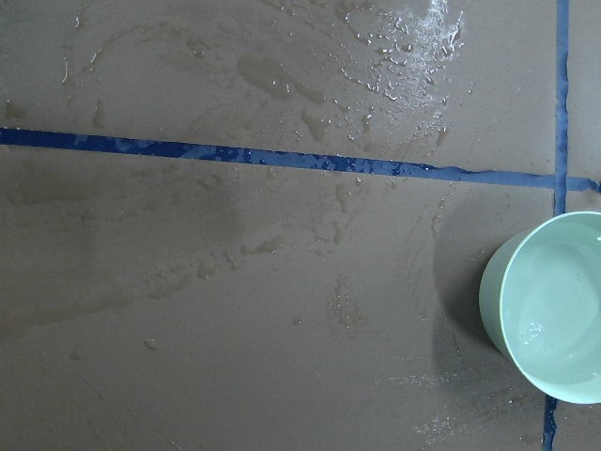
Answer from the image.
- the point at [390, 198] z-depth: 0.30 meters
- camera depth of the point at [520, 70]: 0.32 meters
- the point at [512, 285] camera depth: 0.30 meters
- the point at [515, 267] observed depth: 0.30 meters
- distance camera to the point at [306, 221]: 0.29 meters
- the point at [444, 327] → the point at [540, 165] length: 0.14 meters
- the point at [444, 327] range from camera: 0.30 meters
